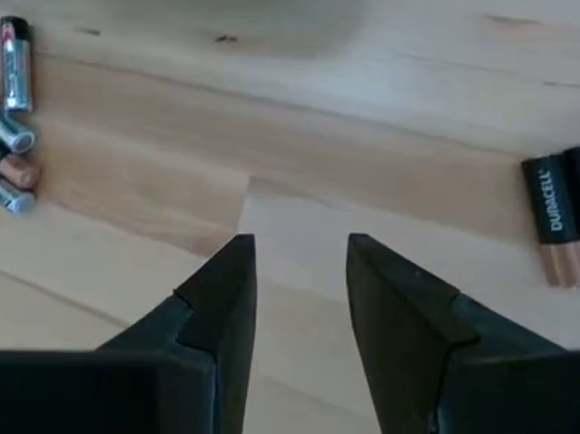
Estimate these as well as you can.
If a vertical line is drawn on the image halfway between the silvery battery located at (16, 29) and the copper-tipped battery located at (545, 177), is the silvery battery located at (16, 29) to its right or left? Answer: left
To drag a cursor across this photo from the silvery battery located at (16, 29) to the copper-tipped battery located at (545, 177), which way would you move the mouse, left or right? Answer: right
If the silvery battery located at (16, 29) and the copper-tipped battery located at (545, 177) were slid sideways until both sat on one line of sight from the camera, which would be hidden behind the other, the copper-tipped battery located at (545, 177) or the silvery battery located at (16, 29)? Answer: the silvery battery
